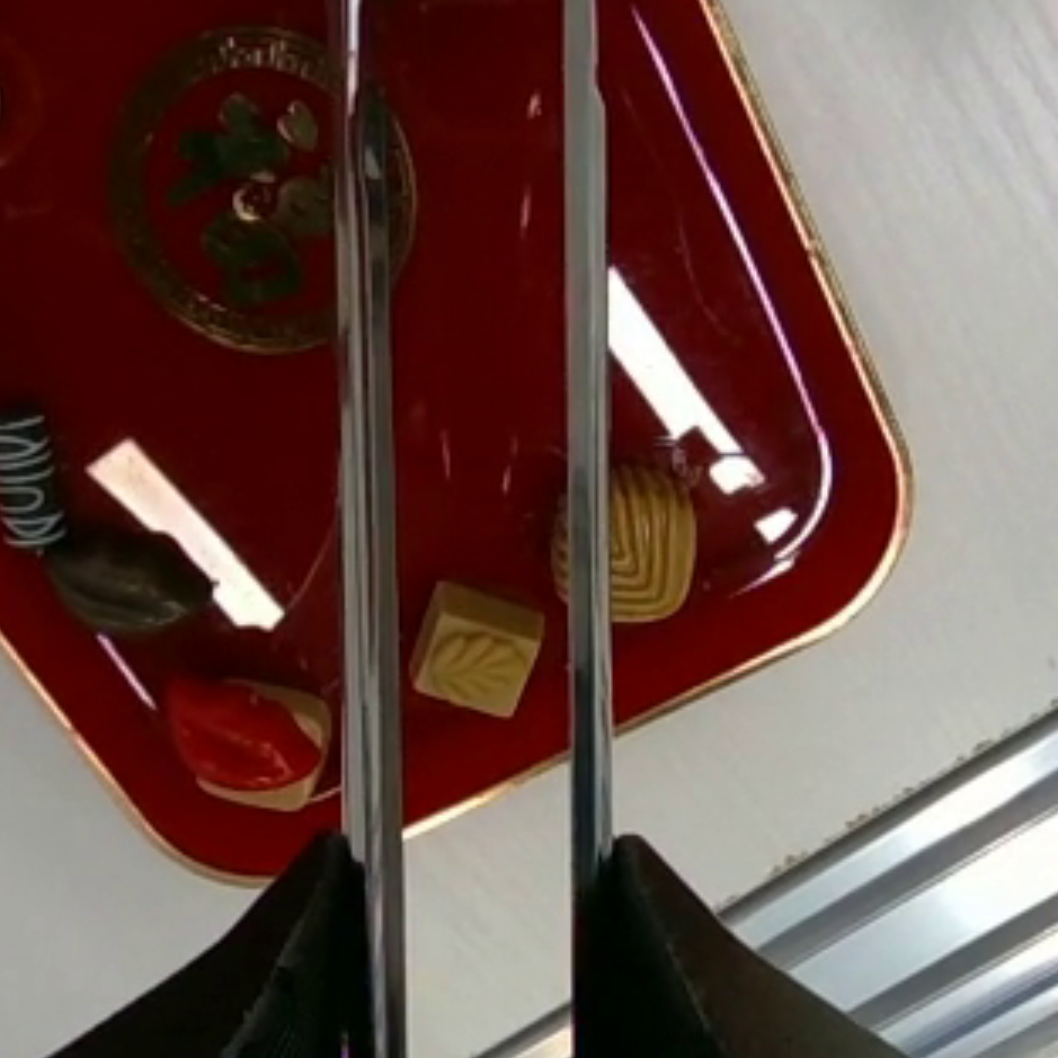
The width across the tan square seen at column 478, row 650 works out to 23mm.
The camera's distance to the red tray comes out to 225mm.
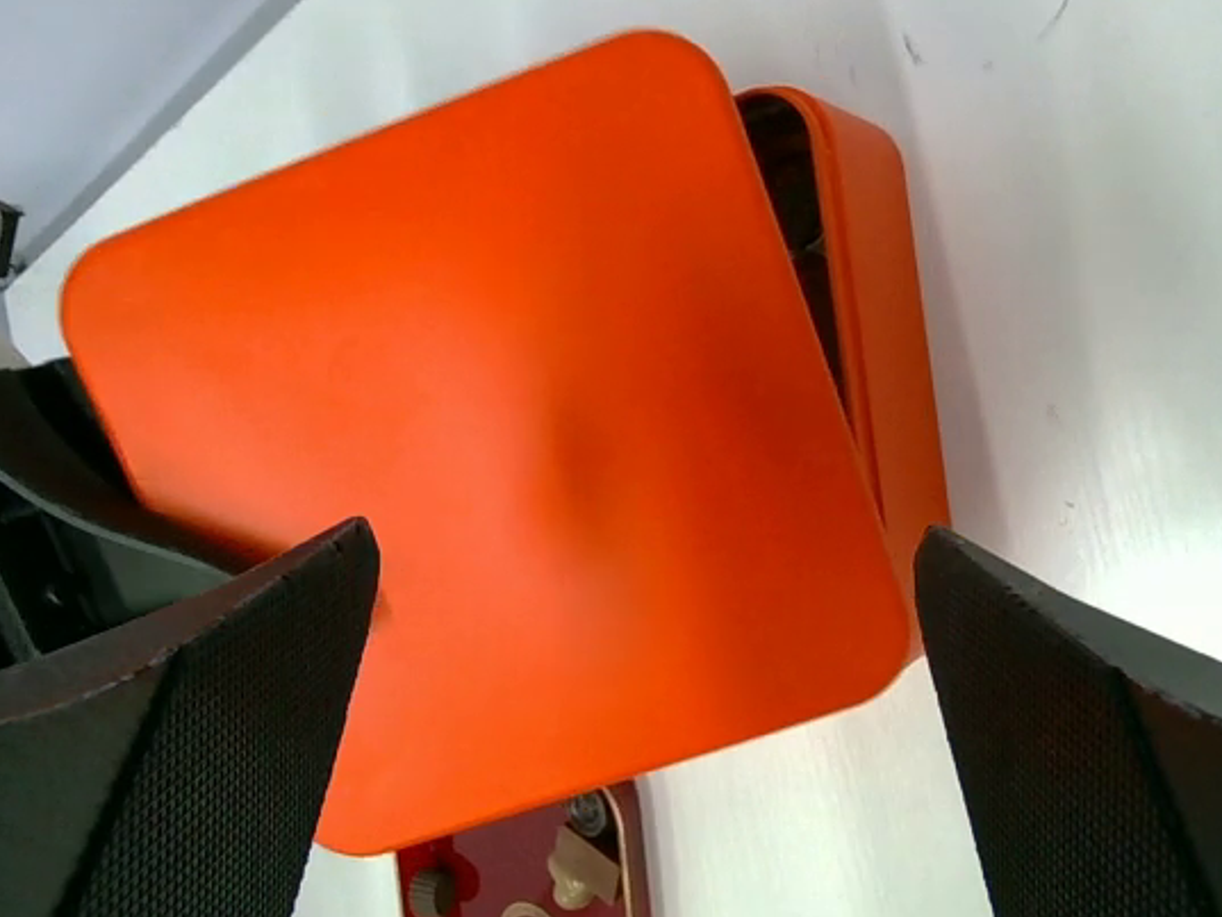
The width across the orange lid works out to 157mm.
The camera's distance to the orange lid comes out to 219mm.
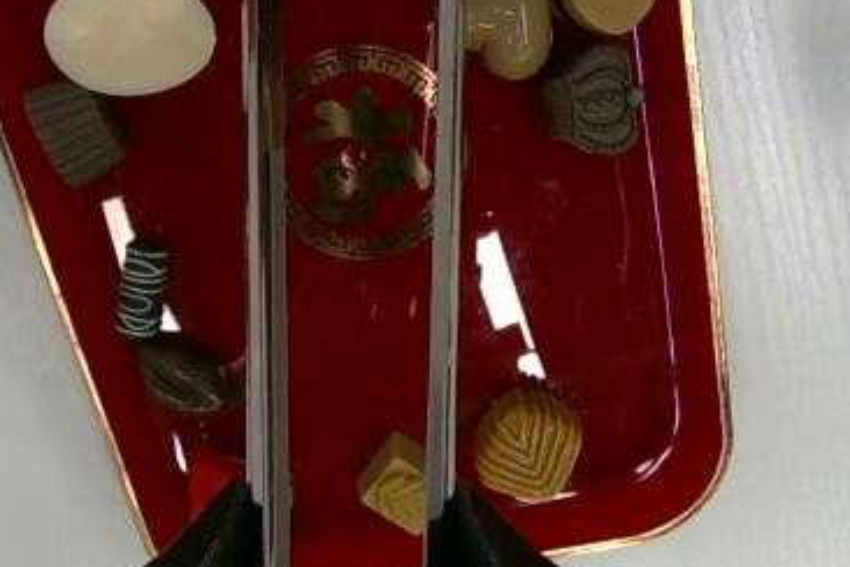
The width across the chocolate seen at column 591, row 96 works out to 23mm.
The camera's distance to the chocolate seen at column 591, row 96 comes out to 218mm.
